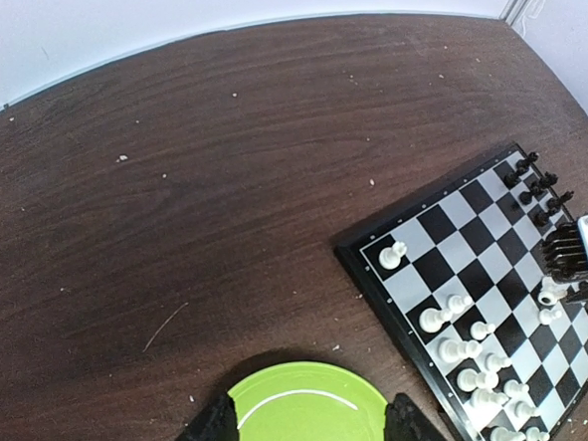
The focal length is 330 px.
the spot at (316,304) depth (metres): 0.266
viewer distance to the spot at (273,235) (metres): 0.288
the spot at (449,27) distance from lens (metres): 0.478
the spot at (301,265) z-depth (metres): 0.279
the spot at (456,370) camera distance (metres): 0.232
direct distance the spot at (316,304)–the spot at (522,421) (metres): 0.222
